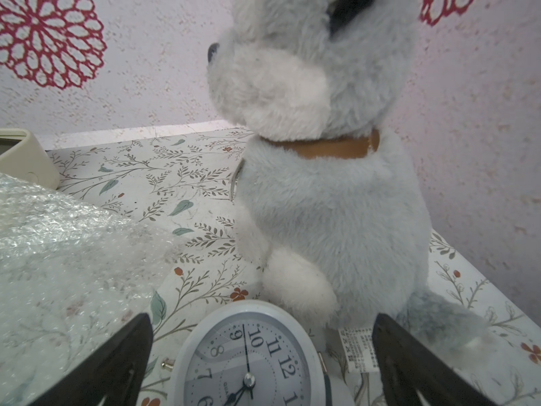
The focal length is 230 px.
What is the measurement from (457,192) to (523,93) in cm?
10.2

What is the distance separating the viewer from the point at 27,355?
0.162 metres

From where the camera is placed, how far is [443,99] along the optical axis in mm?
267

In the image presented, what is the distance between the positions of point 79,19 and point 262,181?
1.342 feet

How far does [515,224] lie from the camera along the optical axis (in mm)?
226

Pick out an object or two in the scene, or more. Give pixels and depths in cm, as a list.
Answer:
- white alarm clock (247,361): 13.1 cm
- grey plush (327,210): 13.1 cm
- cream box (22,155): 24.1 cm

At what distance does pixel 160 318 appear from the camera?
0.185 meters

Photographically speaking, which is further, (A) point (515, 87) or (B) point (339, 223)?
(A) point (515, 87)

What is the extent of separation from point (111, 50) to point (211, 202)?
0.300 metres

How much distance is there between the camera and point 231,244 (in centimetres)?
24.3

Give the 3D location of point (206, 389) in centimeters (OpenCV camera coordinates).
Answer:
(-3.5, 9.3, 12.2)

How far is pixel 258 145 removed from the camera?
0.149 m

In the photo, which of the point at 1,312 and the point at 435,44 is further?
the point at 435,44

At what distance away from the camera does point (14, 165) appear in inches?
9.15

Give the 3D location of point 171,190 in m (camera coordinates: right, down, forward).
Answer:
(-0.135, -0.016, 0.304)

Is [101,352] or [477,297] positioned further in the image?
[477,297]

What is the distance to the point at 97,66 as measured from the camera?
0.360 m

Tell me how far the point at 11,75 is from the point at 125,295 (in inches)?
15.84
